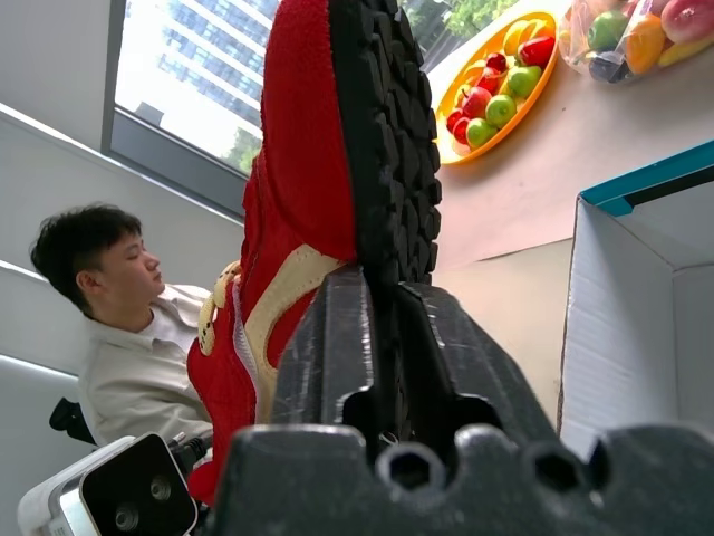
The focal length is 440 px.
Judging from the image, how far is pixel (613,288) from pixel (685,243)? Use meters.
0.053 m
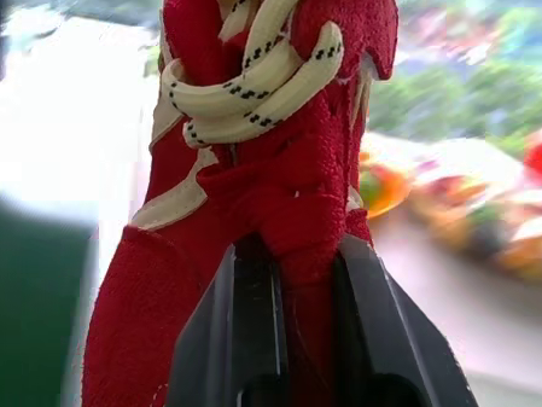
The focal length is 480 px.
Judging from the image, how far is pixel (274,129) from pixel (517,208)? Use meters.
0.398 m
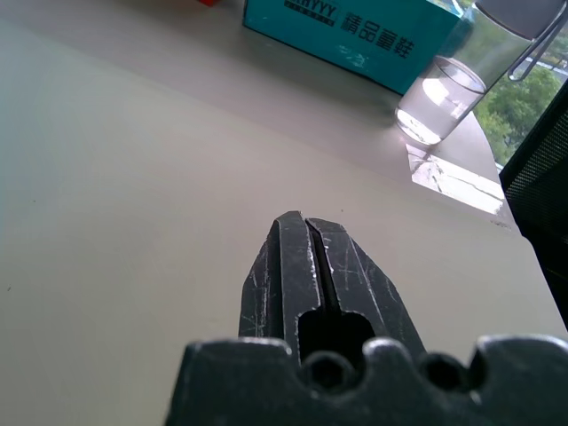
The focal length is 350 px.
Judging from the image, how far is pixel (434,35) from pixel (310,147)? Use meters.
0.181 m
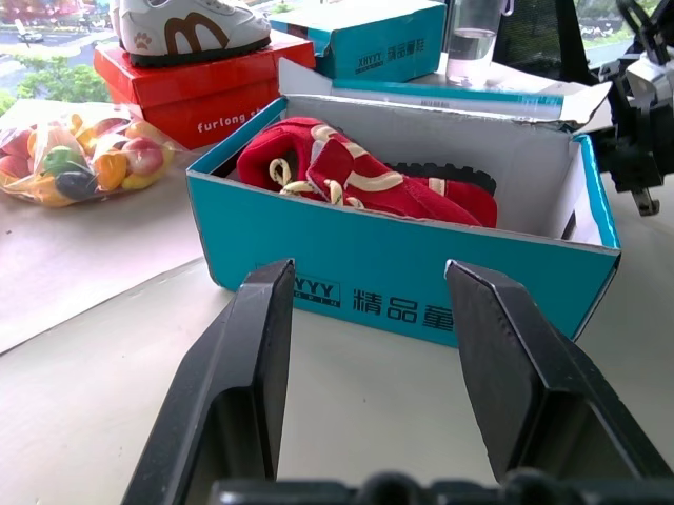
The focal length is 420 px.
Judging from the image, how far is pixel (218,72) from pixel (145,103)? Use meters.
0.069 m
